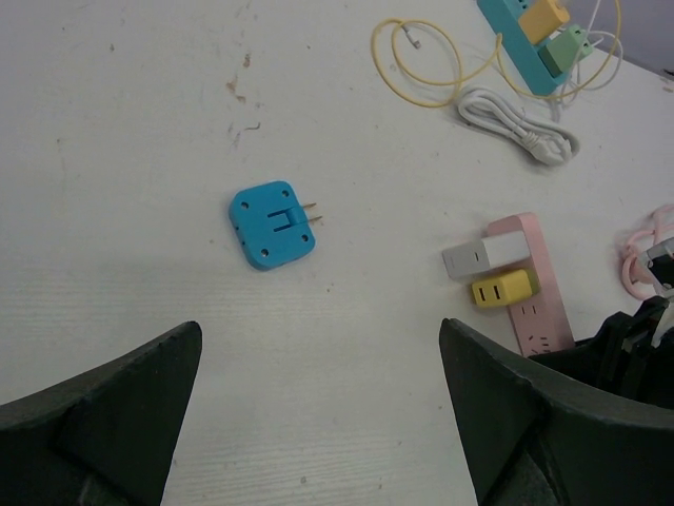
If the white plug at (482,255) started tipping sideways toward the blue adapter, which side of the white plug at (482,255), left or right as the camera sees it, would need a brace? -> left
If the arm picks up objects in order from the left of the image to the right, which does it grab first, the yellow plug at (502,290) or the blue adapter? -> the blue adapter
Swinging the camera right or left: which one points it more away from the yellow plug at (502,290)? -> left
